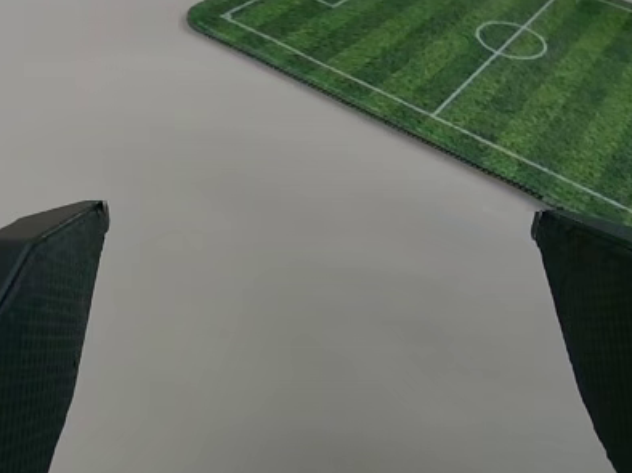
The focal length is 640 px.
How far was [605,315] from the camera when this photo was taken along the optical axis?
84mm

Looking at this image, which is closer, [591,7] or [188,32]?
[188,32]

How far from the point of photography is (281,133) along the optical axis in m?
0.219

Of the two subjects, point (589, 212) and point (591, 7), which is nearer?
point (589, 212)

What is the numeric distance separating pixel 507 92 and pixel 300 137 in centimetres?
9.4

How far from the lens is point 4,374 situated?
2.49 inches

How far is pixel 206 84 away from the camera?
234 millimetres

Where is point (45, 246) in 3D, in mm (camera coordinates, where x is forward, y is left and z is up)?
(74, 32, -1)

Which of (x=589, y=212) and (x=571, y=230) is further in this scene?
(x=589, y=212)

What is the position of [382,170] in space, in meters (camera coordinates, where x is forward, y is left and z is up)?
(0.213, -0.022, 0.022)

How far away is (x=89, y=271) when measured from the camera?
0.300ft

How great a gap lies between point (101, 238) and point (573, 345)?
0.072 meters

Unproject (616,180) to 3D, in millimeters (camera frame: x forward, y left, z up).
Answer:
(225, -105, 20)

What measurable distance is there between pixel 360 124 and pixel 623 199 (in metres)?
0.093

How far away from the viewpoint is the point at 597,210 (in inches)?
8.30

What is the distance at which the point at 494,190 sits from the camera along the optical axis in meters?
0.214

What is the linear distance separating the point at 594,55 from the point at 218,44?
6.72 inches

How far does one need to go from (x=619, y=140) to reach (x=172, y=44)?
17.9 centimetres

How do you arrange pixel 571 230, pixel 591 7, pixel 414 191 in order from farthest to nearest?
pixel 591 7 > pixel 414 191 > pixel 571 230

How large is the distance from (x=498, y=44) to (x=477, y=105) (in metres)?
0.056

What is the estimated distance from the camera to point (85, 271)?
0.089 meters

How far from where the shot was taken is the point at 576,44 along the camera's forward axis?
0.967 ft

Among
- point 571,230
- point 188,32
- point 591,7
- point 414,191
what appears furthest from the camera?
point 591,7
